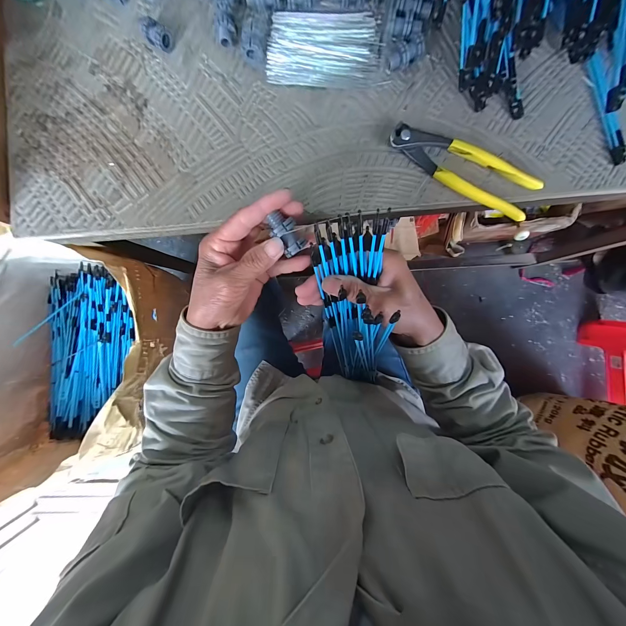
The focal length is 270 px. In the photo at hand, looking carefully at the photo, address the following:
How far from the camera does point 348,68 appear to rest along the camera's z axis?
0.305m

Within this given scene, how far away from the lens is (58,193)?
1.052ft

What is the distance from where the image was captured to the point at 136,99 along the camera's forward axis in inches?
12.52

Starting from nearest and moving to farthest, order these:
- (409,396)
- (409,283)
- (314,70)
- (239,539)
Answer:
(239,539) < (409,283) < (314,70) < (409,396)

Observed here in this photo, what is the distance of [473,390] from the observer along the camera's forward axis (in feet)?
0.907

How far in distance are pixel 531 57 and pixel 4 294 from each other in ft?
2.847

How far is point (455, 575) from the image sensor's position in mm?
135

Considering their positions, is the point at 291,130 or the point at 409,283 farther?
the point at 291,130

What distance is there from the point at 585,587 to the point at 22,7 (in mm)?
726

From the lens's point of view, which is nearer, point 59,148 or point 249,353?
point 59,148

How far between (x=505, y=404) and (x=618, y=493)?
57.7 centimetres

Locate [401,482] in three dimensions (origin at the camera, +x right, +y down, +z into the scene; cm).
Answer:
(6.2, 12.0, 18.8)

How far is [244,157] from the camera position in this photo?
1.023 ft

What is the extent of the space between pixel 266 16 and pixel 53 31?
26.2 centimetres

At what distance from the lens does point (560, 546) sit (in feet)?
0.476

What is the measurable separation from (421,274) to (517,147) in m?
0.770

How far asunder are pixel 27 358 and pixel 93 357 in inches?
6.34

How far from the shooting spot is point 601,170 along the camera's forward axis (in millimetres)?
287

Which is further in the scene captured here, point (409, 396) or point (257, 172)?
point (409, 396)

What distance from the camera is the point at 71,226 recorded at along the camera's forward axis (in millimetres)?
320

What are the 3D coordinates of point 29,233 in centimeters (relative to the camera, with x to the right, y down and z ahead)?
(-34.1, -9.6, 32.0)

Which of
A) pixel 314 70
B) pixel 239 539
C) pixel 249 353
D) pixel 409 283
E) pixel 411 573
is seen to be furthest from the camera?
pixel 249 353

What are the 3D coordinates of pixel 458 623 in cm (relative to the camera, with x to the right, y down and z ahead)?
(6.6, 14.1, 12.1)
